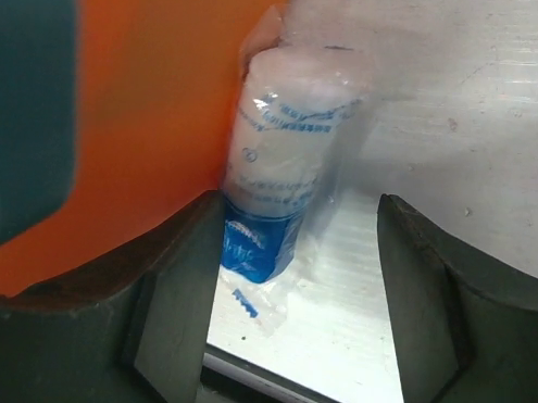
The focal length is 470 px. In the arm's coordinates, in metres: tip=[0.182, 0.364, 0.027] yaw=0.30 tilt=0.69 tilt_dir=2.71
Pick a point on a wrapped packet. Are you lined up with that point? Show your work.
Wrapped packet: at (292, 139)
Going straight down, the gripper lands at: (299, 201)
Offset right in the image ≈ 0.005 m
Offset up in the image ≈ 0.026 m
Image right, in the arm's axes = (cos(yaw), sin(yaw)) = (cos(0.30), sin(0.30)) = (0.955, 0.296)
Image up, in the arm's axes = (-sin(yaw), cos(yaw)) = (-0.296, 0.955)
Move = offset right × image right + offset up × image up = 0.005 × (0.955, 0.296) + 0.026 × (-0.296, 0.955) = (-0.003, 0.026) m
Goal = tip + move = (0.182, 0.364) + (-0.003, 0.026) = (0.179, 0.390) m
Distance to move = √((-0.003)² + 0.026²) = 0.026 m
Lined up (within 0.02 m)? 0.026 ≥ 0.02, so no
